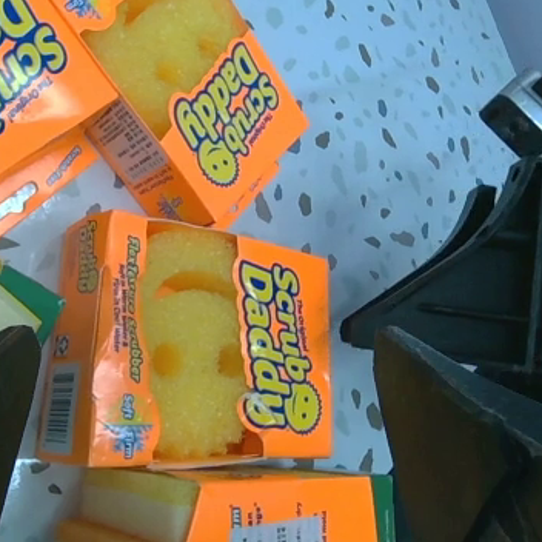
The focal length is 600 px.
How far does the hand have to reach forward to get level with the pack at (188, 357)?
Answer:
5.4 centimetres
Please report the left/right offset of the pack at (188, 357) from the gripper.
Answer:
left 1.2 centimetres
